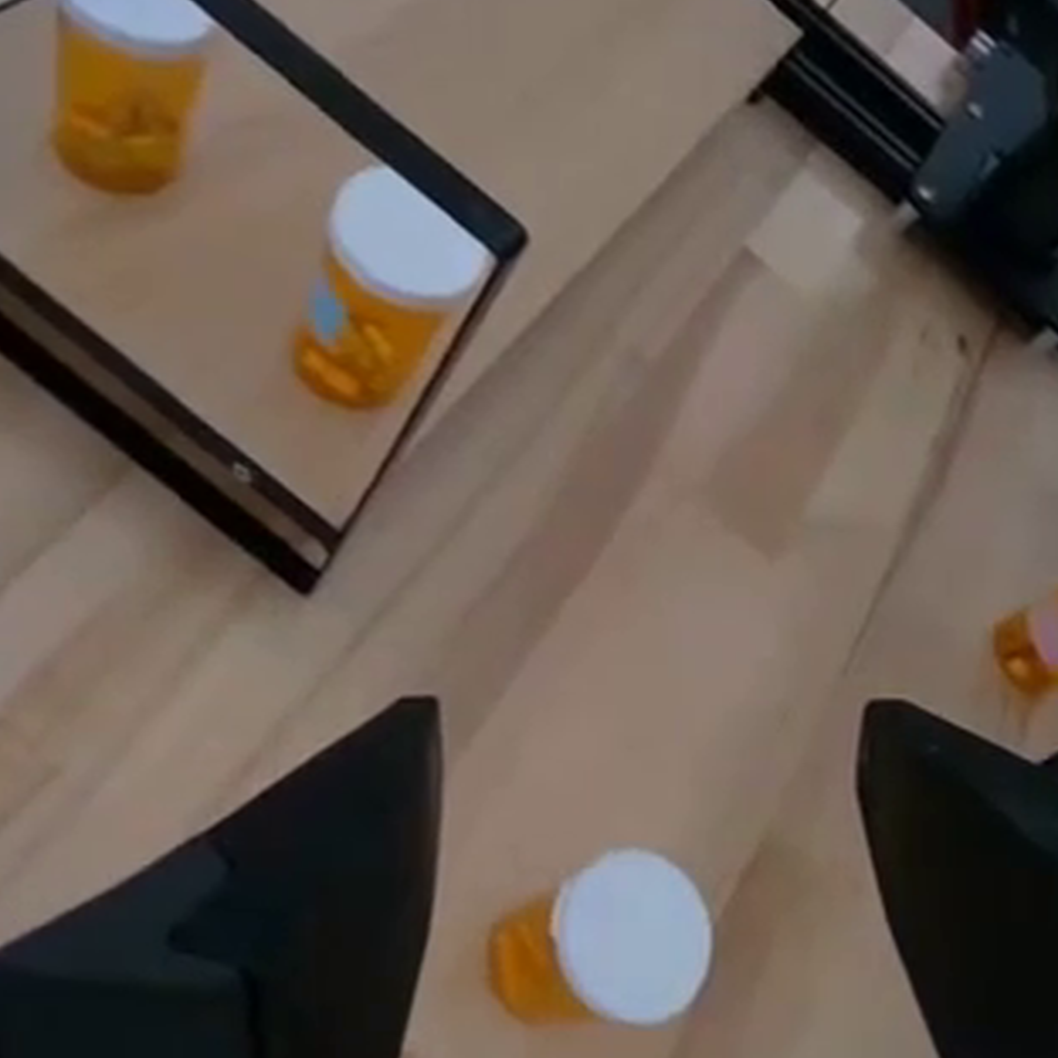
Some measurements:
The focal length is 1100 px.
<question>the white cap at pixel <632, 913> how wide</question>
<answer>Something like 4.6cm.</answer>
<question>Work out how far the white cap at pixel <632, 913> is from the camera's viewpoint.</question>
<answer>Around 29.8cm.</answer>
